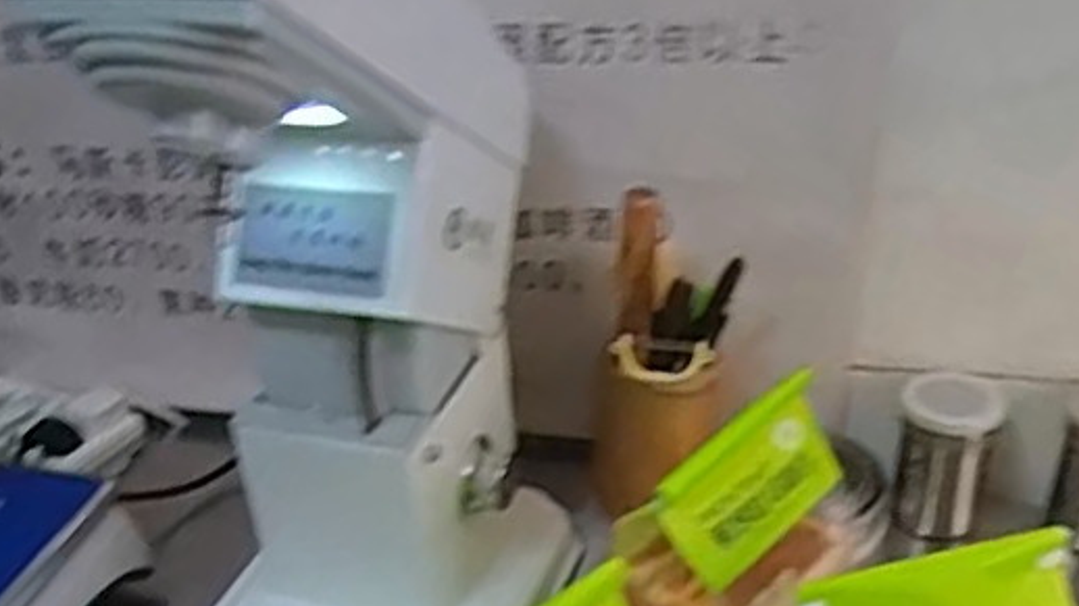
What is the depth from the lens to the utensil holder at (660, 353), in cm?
87.3
